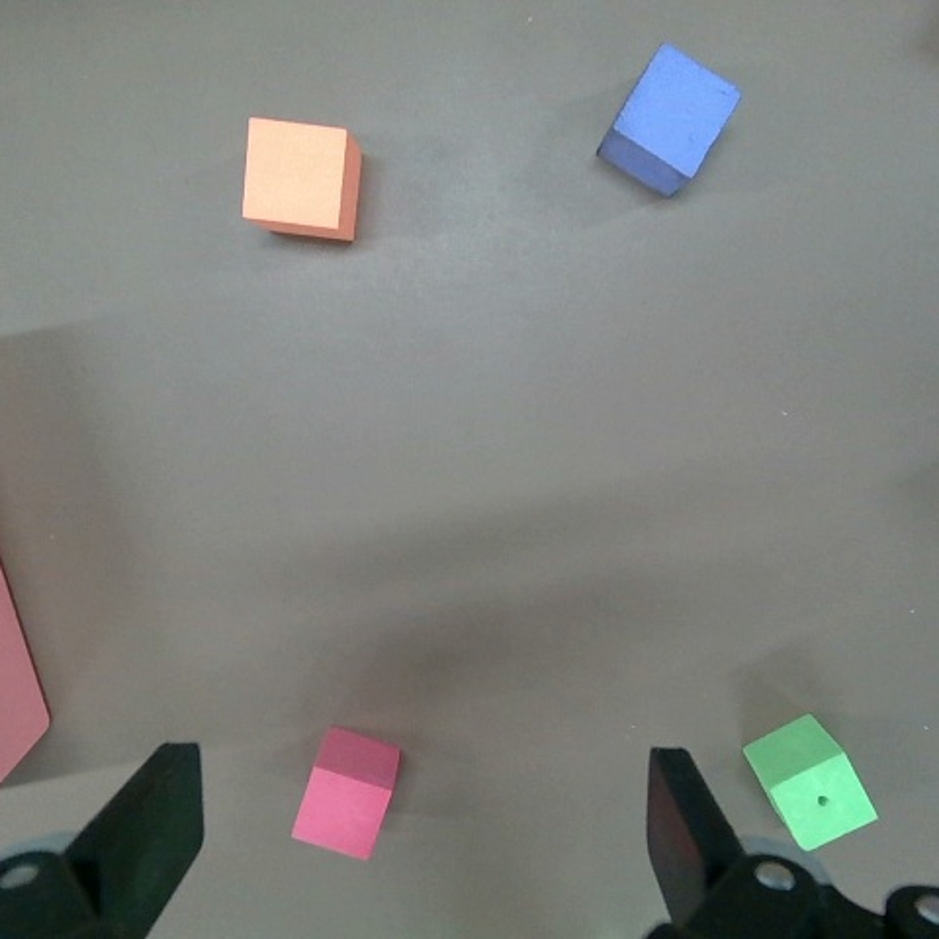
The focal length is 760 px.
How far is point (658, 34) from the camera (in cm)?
50.9
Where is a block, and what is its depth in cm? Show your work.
Location: (675, 112)
Edges: (628, 96), (710, 147)
Apparent size = √((710 - 628)² + (147 - 96)²) = 97 px
Real size ≈ 5.9 cm
Distance from the camera = focal length · real size / apparent size = 760 · 5.9 / 97 = 46.2 cm
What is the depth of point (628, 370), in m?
0.546
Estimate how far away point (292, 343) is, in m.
0.542
